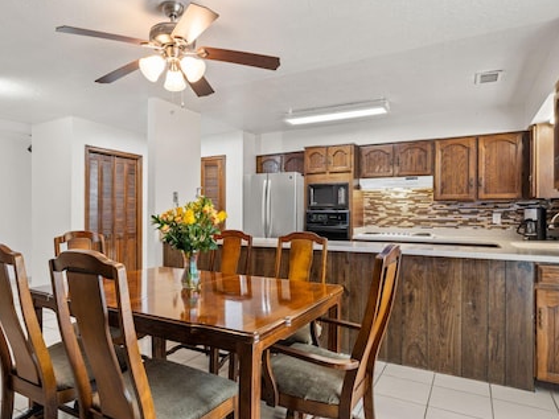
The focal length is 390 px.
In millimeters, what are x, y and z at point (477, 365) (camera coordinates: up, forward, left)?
(-1109, 2909, -1392)

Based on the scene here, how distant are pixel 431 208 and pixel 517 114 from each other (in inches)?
56.4

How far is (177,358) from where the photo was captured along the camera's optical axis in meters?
3.00

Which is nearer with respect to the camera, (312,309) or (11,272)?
(11,272)

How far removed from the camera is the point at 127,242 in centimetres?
570

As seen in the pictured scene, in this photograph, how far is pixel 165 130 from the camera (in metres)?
4.22

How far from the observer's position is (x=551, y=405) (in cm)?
259

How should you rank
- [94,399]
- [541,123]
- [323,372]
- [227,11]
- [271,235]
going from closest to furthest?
[94,399] → [323,372] → [227,11] → [541,123] → [271,235]

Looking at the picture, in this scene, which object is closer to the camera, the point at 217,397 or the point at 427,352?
the point at 217,397

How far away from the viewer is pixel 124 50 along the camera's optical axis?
2958 mm

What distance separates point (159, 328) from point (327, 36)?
228 cm

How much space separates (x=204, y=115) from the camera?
4954 mm

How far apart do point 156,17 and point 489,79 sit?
10.0ft

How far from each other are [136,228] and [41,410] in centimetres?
410

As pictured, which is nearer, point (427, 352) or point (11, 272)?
point (11, 272)

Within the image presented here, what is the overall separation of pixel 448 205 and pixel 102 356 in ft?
16.3

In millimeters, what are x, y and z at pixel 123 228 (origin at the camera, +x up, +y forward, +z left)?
(-278, 5642, 2338)

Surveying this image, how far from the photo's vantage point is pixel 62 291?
4.42ft

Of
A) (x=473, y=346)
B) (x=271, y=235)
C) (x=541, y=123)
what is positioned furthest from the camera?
(x=271, y=235)

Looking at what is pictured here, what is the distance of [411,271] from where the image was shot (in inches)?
121

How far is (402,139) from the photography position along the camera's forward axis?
5.33 meters

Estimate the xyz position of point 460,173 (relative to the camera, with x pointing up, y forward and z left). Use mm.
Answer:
(427, 4963, -2161)

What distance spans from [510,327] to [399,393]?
903 mm
